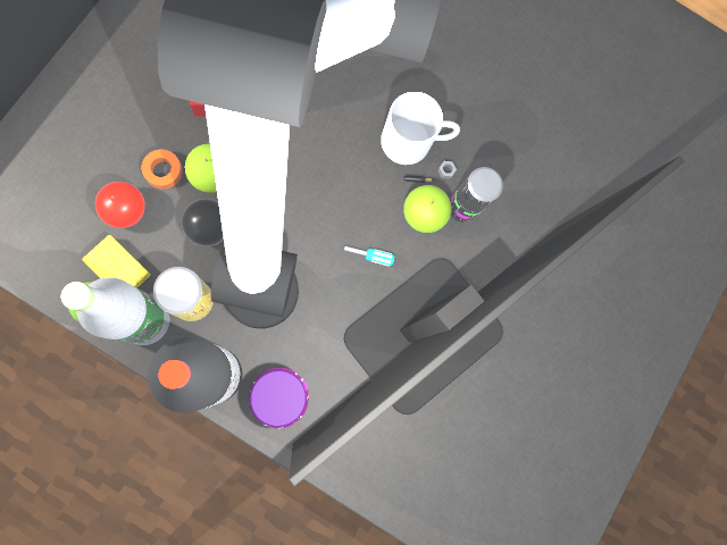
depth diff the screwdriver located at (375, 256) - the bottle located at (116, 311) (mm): 250
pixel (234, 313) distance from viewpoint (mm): 943
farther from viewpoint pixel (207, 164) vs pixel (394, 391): pixel (207, 164)
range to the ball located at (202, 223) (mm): 923
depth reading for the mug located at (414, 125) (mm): 1055
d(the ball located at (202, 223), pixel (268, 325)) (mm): 182
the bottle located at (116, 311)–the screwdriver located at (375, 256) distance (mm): 409
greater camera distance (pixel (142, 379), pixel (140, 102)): pixel (142, 379)
